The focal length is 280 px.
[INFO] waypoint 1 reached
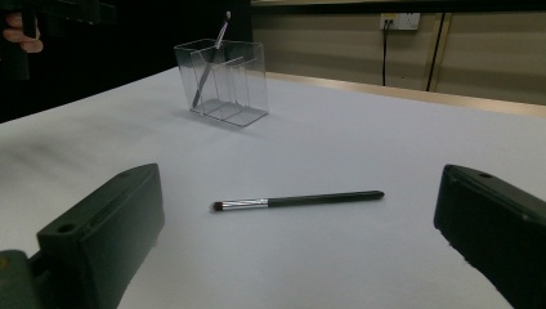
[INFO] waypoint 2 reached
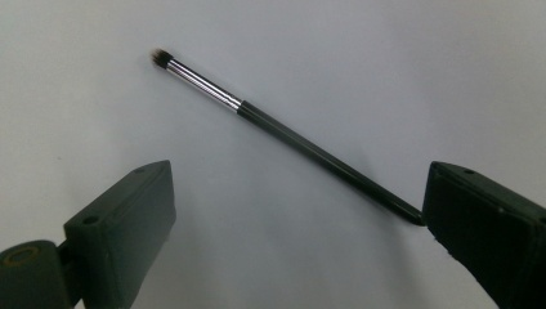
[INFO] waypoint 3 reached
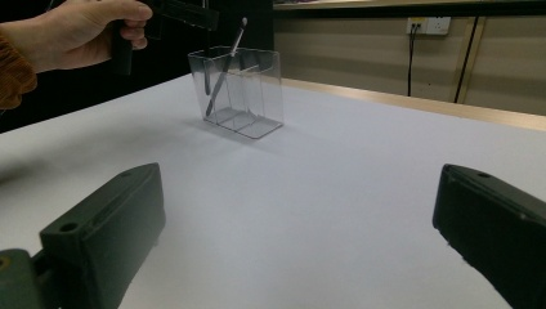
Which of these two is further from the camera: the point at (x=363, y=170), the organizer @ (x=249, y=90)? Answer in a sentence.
Measured from the camera, the farther of the point at (x=363, y=170) and the organizer @ (x=249, y=90) is the organizer @ (x=249, y=90).
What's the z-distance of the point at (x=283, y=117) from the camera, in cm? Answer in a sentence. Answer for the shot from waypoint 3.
In camera coordinates, the point at (x=283, y=117) has a depth of 42.0cm.
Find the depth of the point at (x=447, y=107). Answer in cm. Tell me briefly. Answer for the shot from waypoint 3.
The depth at the point at (x=447, y=107) is 44.5cm.
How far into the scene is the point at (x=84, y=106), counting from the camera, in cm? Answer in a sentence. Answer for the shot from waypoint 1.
The distance between the lens and the point at (x=84, y=106) is 51.9cm.
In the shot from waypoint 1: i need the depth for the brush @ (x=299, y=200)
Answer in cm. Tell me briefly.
The brush @ (x=299, y=200) lies at roughly 24.7cm from the camera.
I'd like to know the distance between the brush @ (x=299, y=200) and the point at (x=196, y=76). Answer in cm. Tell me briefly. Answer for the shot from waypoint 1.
From the brush @ (x=299, y=200) to the point at (x=196, y=76) it is 24.8cm.
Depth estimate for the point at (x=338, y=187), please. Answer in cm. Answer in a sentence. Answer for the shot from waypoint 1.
The camera sees the point at (x=338, y=187) at a depth of 26.3cm.
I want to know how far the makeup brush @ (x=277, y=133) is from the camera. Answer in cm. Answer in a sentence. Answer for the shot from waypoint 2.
In camera coordinates, the makeup brush @ (x=277, y=133) has a depth of 13.2cm.
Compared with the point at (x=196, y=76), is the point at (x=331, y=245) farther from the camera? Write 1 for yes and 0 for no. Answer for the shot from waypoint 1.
0
